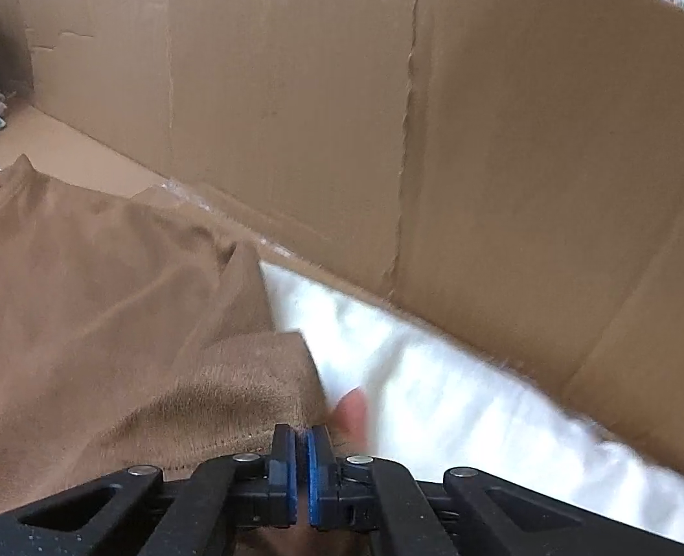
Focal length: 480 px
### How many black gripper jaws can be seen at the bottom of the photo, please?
There are two black gripper jaws.

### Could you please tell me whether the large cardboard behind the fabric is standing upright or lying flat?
The large cardboard is standing upright.

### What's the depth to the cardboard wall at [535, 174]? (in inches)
approx. 6.9 inches

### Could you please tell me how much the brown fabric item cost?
Sorry, I can't tell its price.

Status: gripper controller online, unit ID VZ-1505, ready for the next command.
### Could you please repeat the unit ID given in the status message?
The unit ID is VZ-1505.

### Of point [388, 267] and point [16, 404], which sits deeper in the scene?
point [388, 267]

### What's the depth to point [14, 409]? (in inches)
approx. 7.0 inches

